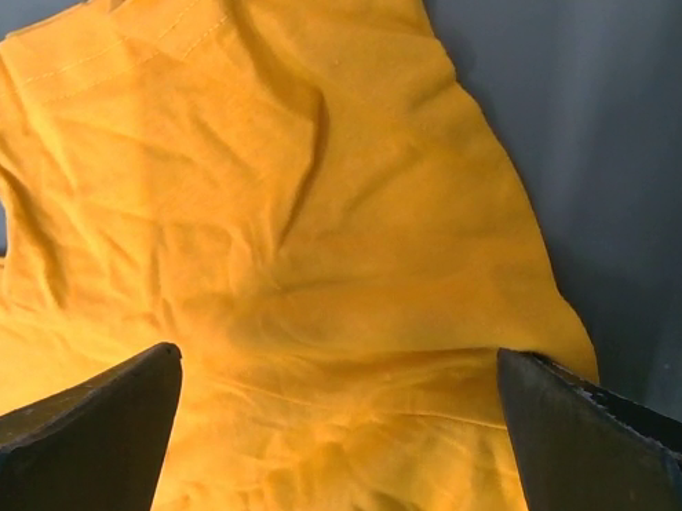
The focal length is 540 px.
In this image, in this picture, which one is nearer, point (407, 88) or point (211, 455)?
point (407, 88)

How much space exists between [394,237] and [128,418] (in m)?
0.080

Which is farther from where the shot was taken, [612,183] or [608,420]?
[612,183]

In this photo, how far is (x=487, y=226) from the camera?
5.54 inches

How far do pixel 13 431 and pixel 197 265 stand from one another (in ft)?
0.292

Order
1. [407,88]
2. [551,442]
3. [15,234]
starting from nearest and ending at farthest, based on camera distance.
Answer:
[551,442]
[407,88]
[15,234]

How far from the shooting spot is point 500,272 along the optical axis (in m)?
0.142

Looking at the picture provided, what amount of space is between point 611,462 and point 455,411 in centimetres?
7.2

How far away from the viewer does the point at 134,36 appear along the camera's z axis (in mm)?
144

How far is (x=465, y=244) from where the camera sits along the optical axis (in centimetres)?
14.4

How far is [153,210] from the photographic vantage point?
0.559ft

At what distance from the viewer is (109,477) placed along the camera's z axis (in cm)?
10.4

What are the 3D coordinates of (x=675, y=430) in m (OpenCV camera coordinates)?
(0.055, 0.029, 0.085)

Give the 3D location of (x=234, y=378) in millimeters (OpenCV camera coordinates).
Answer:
(-34, 40, 174)

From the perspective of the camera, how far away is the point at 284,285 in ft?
0.531

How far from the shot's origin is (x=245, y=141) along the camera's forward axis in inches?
6.12

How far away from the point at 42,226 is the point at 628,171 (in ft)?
0.588

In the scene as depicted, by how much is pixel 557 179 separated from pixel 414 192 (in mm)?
36

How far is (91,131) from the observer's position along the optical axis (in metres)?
0.171

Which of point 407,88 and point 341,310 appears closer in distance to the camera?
point 407,88

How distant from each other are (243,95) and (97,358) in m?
0.109

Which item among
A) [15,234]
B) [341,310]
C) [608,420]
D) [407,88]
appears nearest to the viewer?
[608,420]

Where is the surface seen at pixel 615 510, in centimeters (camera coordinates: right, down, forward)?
(4.4, 4.1, 8.4)
